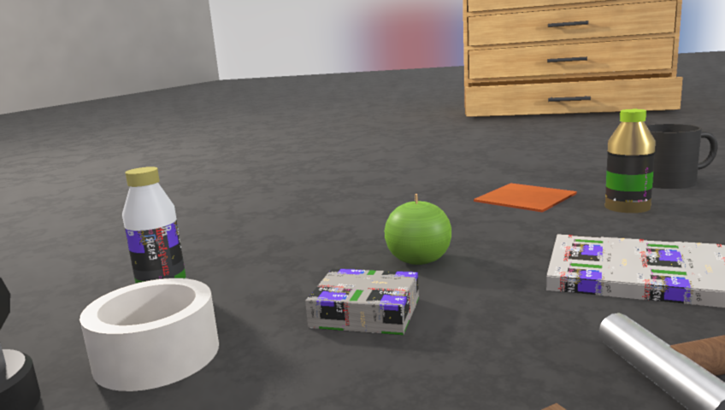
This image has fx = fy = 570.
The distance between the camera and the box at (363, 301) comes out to 48.3 cm.
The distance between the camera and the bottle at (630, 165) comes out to 73.2 cm.
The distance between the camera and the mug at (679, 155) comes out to 82.7 cm.
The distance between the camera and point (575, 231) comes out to 69.6 cm.
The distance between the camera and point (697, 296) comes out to 49.3 cm.
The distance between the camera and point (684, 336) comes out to 44.8 cm.
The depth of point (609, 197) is 76.5 cm.
